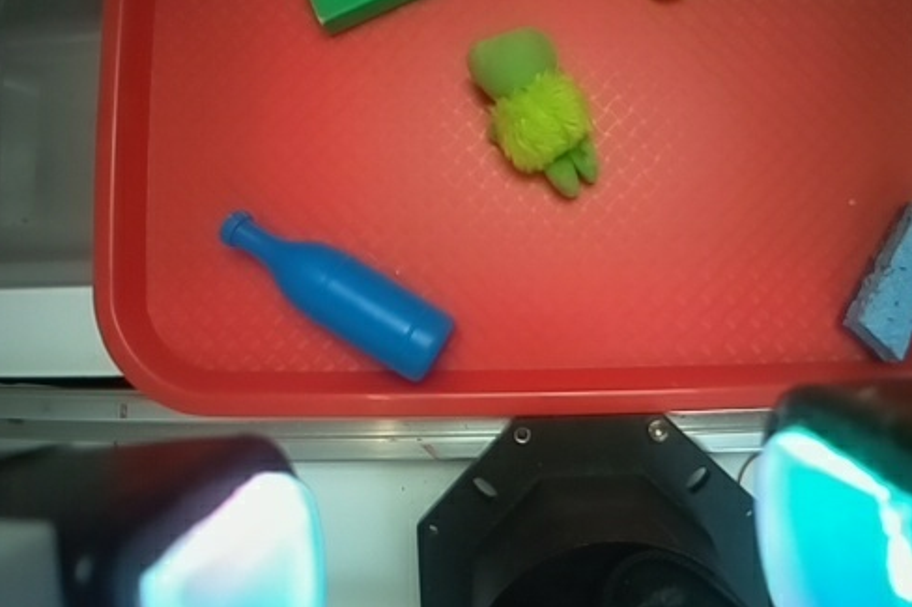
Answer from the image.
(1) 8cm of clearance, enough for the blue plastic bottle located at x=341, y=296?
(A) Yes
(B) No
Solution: A
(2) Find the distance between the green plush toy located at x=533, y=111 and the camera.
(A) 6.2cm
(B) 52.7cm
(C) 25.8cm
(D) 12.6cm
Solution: C
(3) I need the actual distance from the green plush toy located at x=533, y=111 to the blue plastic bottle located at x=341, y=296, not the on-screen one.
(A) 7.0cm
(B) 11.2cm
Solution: B
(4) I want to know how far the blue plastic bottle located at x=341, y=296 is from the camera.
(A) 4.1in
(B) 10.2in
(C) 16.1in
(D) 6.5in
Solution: B
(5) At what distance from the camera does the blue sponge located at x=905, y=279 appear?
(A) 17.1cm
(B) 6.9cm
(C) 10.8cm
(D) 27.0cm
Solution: D
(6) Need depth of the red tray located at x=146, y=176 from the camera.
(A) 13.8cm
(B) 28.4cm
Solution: B
